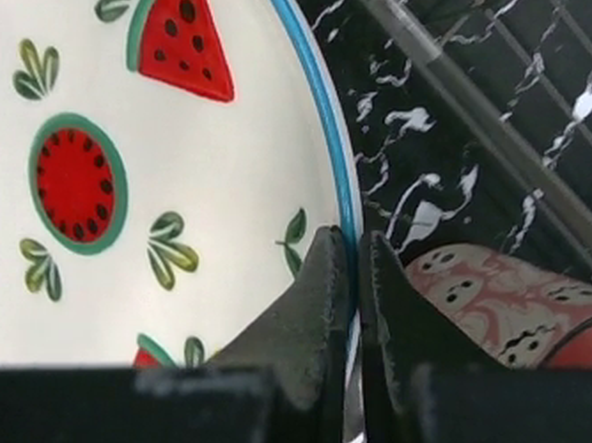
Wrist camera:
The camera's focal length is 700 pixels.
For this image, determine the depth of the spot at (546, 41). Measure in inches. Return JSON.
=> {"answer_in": 13.0}
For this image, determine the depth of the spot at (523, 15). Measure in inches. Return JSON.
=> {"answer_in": 12.8}
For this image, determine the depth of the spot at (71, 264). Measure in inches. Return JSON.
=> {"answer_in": 8.0}
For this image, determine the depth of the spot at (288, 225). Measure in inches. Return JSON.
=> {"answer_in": 6.3}
